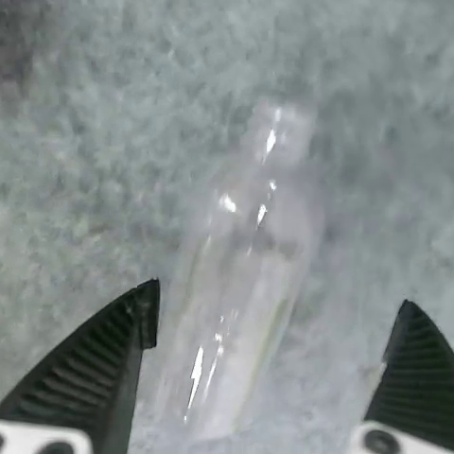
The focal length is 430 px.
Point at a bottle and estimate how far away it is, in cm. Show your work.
Location: (249, 246)
Endpoints: (181, 251), (297, 296)
Size in pixels = sqrt((297 - 181)^2 + (296 - 251)^2) = 124 px
Real size ≈ 5.0 cm
Depth = focal length * real size / size in pixels = 430 * 5.0 / 124 = 17.3 cm
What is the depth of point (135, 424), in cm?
21.2
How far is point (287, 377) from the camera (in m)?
0.19
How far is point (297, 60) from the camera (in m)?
0.13
